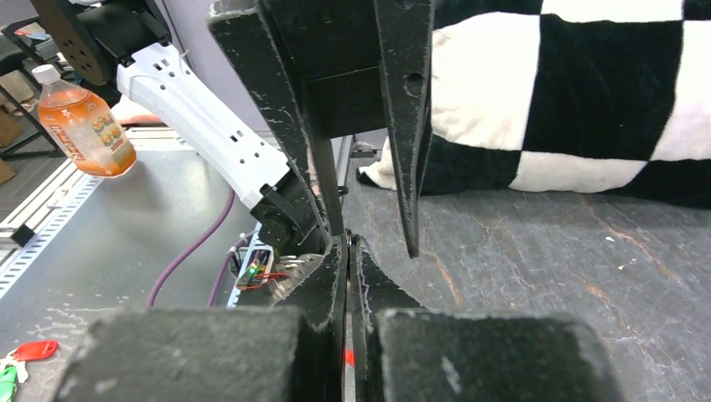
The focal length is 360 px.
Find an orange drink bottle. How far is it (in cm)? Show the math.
Pixel: (80, 126)
Opposite edges: (55, 140), (103, 100)
Apparent size = sqrt((103 - 55)^2 + (140 - 100)^2) = 62 px
Real size ≈ 10.3 cm
Depth = focal length * real size / apparent size = 360 * 10.3 / 62 = 59.8 cm
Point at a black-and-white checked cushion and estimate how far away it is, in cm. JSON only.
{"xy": [587, 92], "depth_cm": 41.4}
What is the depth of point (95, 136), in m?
0.61
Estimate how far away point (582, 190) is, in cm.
50.9
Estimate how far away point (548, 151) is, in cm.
45.1
